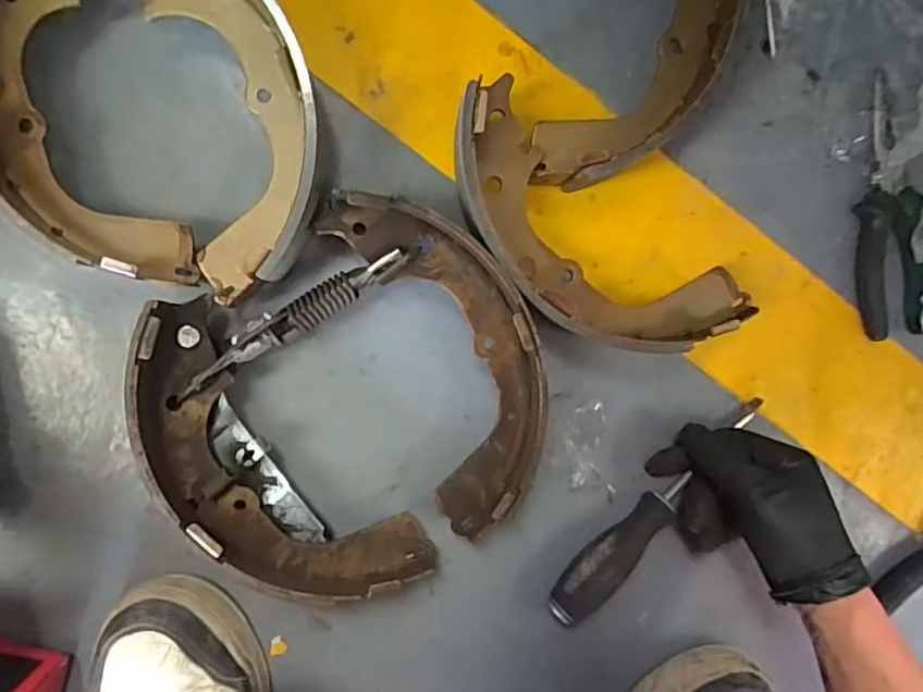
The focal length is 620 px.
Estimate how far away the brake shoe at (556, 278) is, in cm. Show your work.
Edges: (464, 91), (730, 331)
Real span across the view ≈ 24.1 cm
Apparent span = √((730 - 464)² + (331 - 91)²) = 358 px
Distance = focal length · real span / apparent span = 620 · 24.1 / 358 = 41.7 cm
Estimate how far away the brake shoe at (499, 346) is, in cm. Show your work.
Edges: (344, 191), (495, 525)
Real span across the view ≈ 24.3 cm
Apparent span = √((495 - 344)² + (525 - 191)²) = 367 px
Distance = focal length · real span / apparent span = 620 · 24.3 / 367 = 41.1 cm
